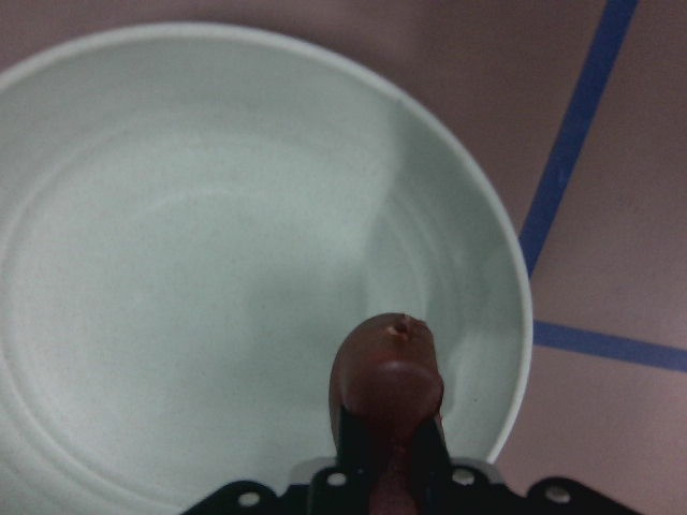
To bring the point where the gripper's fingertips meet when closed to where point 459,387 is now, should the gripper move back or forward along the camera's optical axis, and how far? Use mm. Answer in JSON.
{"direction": "forward", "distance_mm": 19}

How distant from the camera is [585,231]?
0.580ft

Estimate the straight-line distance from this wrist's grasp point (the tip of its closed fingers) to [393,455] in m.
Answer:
0.020

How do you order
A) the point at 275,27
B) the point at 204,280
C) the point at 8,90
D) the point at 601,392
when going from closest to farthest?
the point at 8,90 < the point at 275,27 < the point at 204,280 < the point at 601,392

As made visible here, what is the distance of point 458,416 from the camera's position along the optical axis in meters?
0.182

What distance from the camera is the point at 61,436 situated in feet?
0.589

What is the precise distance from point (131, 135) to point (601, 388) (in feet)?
0.646

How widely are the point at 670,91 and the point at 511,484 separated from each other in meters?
0.165

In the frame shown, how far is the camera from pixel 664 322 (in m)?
0.193

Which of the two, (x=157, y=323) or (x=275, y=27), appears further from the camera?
(x=157, y=323)

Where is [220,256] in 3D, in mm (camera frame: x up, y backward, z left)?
(0, -164, 42)

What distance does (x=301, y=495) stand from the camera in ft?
0.373

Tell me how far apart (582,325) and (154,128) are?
0.166 meters

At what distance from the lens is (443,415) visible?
185 millimetres

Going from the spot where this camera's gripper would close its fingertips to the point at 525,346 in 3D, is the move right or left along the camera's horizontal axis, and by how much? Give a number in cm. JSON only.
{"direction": "right", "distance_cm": 4.5}

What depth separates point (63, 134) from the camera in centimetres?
13.9

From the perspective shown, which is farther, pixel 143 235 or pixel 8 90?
pixel 143 235

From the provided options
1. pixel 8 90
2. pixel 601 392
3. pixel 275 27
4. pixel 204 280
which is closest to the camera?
pixel 8 90

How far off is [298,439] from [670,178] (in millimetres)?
165

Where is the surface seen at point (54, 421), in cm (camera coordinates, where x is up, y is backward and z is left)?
(-5.9, -17.7, 10.5)

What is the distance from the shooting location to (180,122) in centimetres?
14.5

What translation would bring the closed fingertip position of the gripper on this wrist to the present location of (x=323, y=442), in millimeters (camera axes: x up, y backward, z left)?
(-14, -32, 21)

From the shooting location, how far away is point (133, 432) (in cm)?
18.4

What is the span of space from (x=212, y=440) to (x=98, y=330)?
5.9cm

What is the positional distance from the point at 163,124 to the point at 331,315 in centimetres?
8.2

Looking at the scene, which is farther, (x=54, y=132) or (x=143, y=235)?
(x=143, y=235)

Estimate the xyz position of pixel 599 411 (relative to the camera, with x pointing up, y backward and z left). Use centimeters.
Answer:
(-6.4, -20.5, -10.4)
